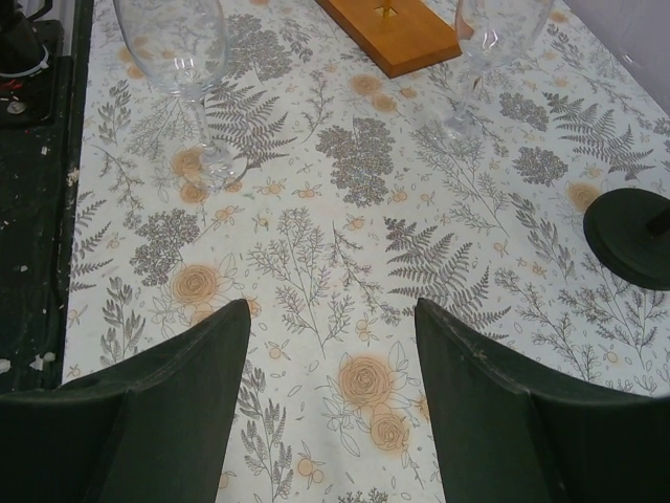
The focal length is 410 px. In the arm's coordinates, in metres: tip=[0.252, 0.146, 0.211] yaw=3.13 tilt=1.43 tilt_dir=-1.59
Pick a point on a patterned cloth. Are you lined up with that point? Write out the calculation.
Patterned cloth: at (357, 215)
Where the gripper would land if lowered straight down: (319, 416)
Error right in the picture ≈ 0.034 m
Error up in the picture ≈ 0.191 m
Picture right, in the arm's axes = (cos(yaw), sin(yaw)) = (cos(3.13), sin(3.13)) = (-1.000, 0.012)
Picture up, in the arm's axes = (-sin(yaw), cos(yaw)) = (-0.012, -1.000)
Move = error right × picture right + error up × picture up = 0.034 × (-1.000, 0.012) + 0.191 × (-0.012, -1.000) = (-0.036, -0.191) m
Goal = tip + move = (0.252, 0.146) + (-0.036, -0.191) = (0.216, -0.045) m
Distance to move = √((-0.036)² + (-0.191)²) = 0.194 m
Lined up (within 0.02 m)? 0.194 ≥ 0.02, so no
